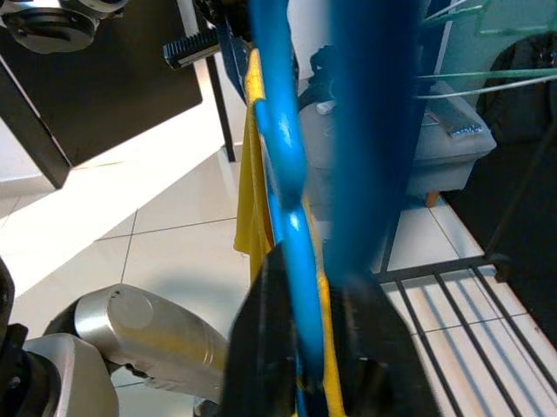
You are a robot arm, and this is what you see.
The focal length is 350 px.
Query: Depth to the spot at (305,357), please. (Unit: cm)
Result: about 6.9cm
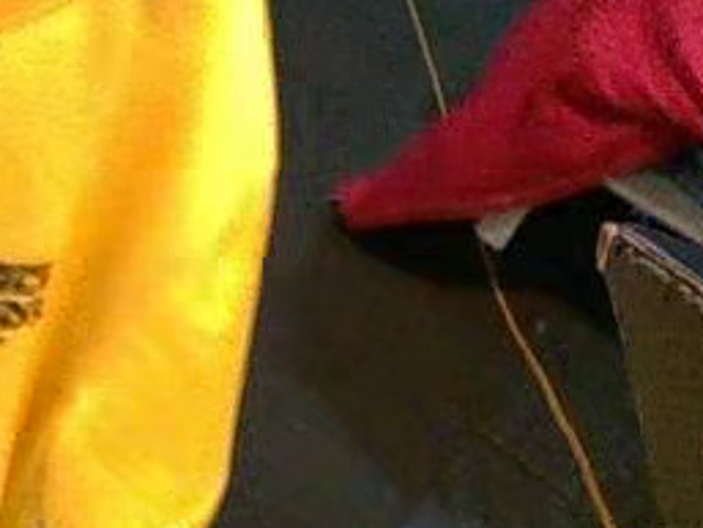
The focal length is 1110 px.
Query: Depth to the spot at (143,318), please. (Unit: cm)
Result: about 41.2cm
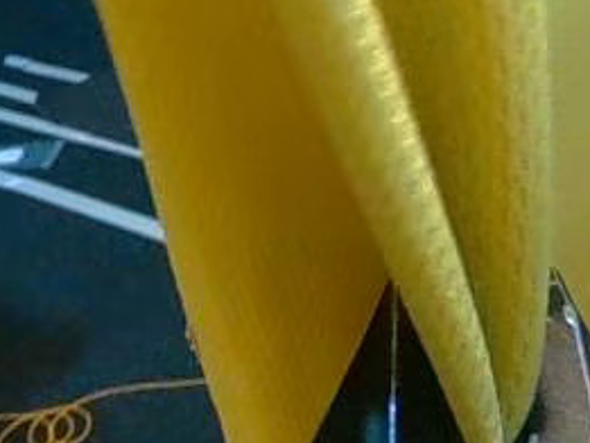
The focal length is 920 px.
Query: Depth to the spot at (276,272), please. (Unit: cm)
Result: about 9.2cm
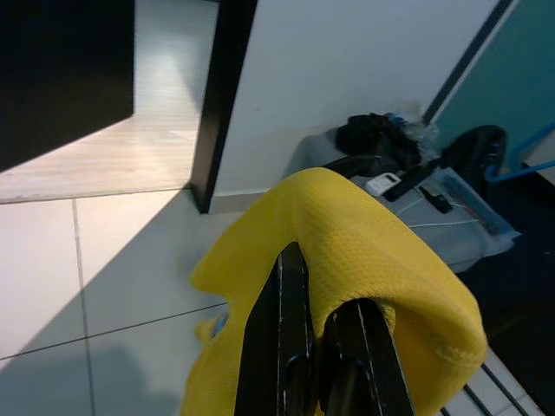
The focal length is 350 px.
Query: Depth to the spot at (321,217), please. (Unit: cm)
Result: about 9.6cm
